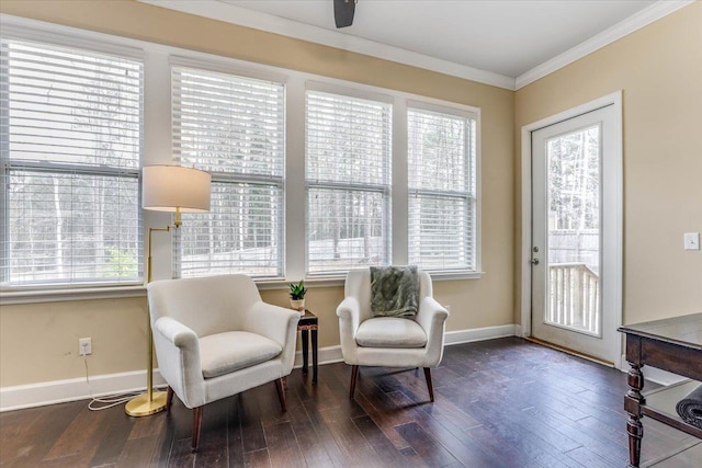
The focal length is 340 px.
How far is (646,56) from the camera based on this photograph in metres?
2.65

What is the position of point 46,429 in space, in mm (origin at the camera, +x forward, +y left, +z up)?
(1921, 1734, -1112)

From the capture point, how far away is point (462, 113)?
3.55m

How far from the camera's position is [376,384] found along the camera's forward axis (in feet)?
8.27

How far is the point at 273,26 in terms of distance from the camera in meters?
2.76

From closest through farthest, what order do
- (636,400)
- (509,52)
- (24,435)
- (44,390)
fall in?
(636,400) → (24,435) → (44,390) → (509,52)

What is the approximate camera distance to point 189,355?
171cm

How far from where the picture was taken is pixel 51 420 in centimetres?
201

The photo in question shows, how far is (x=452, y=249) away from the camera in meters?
3.53

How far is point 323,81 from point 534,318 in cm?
323

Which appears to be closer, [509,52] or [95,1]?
[95,1]

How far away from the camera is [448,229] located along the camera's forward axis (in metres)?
3.52

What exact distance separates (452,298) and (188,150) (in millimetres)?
2787

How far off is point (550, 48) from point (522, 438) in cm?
331

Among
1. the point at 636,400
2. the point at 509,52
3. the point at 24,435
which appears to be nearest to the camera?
the point at 636,400

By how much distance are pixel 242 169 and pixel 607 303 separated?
3.32 meters

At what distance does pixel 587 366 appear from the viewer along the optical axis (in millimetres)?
2855

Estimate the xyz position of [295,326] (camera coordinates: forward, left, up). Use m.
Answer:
(2.13, 0.35, -0.58)

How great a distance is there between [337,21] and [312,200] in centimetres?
135

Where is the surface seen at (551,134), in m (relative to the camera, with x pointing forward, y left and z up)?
(3.46, -2.05, 1.02)

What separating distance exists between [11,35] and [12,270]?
149 centimetres

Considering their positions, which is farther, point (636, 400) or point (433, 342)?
point (433, 342)
